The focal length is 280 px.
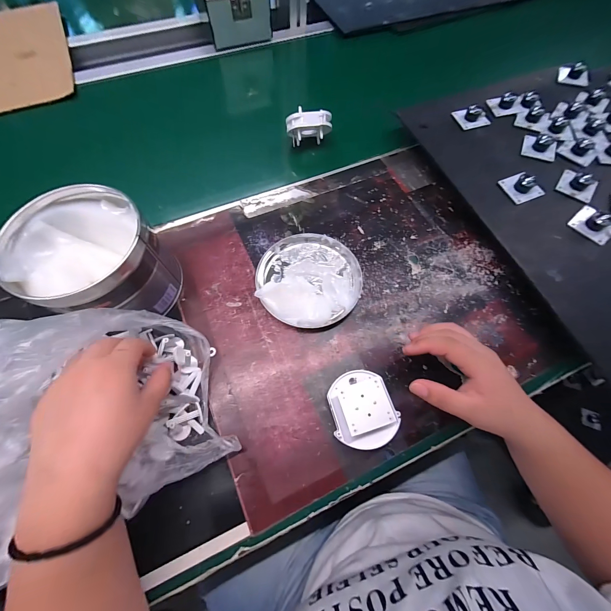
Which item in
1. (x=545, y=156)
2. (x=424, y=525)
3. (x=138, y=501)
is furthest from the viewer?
(x=545, y=156)

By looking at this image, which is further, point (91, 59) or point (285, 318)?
point (91, 59)

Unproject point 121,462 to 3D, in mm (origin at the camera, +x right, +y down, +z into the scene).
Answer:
(-132, 112, 197)

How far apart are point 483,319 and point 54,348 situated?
42.4 centimetres

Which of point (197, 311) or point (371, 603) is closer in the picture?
point (371, 603)

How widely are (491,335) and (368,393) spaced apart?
18.2cm

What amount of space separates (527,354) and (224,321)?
353 mm

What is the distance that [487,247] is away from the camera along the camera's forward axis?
14.71 inches

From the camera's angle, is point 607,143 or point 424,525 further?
point 607,143

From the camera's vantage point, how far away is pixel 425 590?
0.21 m

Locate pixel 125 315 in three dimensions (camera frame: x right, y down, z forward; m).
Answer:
(-0.168, 0.010, 0.257)

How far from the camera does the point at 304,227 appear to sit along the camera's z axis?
38.6 cm

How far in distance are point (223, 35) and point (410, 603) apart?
2.869 ft

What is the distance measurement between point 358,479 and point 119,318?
272 mm

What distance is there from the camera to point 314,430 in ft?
0.93

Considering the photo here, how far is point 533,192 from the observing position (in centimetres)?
36.8

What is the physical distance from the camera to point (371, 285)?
35.2cm

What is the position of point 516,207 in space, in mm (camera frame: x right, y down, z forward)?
(276, -128, 362)

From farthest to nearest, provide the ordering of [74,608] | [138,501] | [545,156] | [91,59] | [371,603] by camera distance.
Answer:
[91,59], [545,156], [138,501], [371,603], [74,608]

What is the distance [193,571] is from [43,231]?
35.3cm

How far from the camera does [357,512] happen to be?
15.09 inches

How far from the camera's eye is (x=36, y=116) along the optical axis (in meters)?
0.51

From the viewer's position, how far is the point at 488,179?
0.38m
